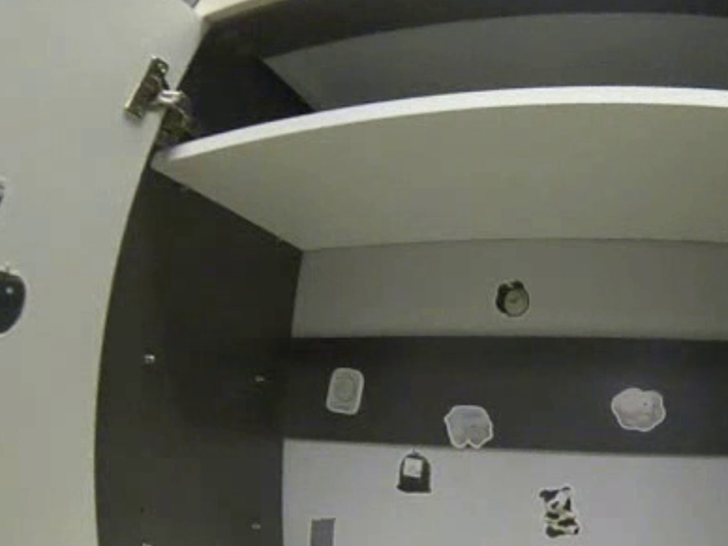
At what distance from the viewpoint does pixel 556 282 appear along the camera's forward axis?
54.9 cm

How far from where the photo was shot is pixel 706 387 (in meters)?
0.46

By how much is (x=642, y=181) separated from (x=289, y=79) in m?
0.39

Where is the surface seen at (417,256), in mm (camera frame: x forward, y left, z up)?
(618, -54, 19)

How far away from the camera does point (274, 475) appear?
1.938 feet

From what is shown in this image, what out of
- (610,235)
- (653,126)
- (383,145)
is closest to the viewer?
(653,126)

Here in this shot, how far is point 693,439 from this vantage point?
17.61 inches

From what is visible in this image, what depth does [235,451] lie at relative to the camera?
1.758 ft

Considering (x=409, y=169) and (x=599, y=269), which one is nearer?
(x=409, y=169)

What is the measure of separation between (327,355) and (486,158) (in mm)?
302

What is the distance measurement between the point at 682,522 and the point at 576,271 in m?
0.29

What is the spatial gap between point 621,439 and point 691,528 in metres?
0.11

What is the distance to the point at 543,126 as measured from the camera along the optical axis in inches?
14.49

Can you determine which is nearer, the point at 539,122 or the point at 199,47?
the point at 539,122

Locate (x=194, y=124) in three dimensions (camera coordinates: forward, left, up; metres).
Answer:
(0.496, 0.153, 0.150)

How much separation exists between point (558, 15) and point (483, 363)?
371 mm

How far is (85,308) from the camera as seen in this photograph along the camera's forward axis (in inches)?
15.25

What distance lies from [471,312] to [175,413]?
0.963 ft

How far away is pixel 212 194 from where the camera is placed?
0.52 m

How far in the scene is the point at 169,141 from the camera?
0.47 metres

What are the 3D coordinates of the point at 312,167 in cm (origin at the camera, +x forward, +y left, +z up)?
(46.4, 4.3, 9.3)

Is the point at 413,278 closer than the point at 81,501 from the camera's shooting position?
No

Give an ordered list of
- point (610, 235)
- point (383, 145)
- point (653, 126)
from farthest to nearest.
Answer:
point (610, 235) → point (383, 145) → point (653, 126)
